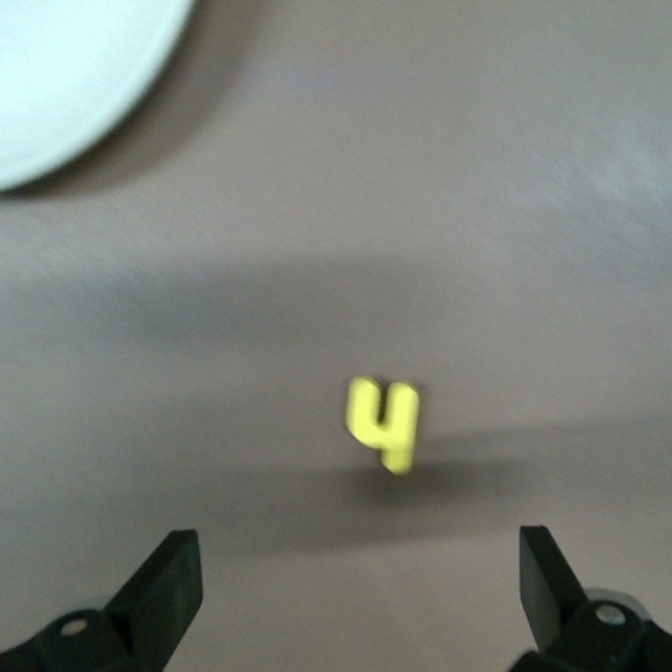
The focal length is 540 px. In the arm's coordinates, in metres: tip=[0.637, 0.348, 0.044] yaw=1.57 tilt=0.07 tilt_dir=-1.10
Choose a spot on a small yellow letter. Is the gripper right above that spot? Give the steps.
Small yellow letter: pixel (391, 437)
Where the gripper would land: (374, 475)
Offset right in the image ≈ 0.007 m
Offset up in the image ≈ 0.017 m
Image right, in the arm's axes = (cos(yaw), sin(yaw)) = (cos(1.57), sin(1.57)) = (0.001, 1.000)
Image up, in the arm's axes = (-sin(yaw), cos(yaw)) = (-1.000, 0.001)
Move = offset right × image right + offset up × image up = 0.007 × (0.001, 1.000) + 0.017 × (-1.000, 0.001) = (-0.017, 0.007) m
New position = tip + move = (0.637, 0.348) + (-0.017, 0.007) = (0.620, 0.355) m
Length of the move = √((-0.017)² + 0.007²) = 0.018 m
Lined up (within 0.02 m)? 0.018 < 0.02, so yes
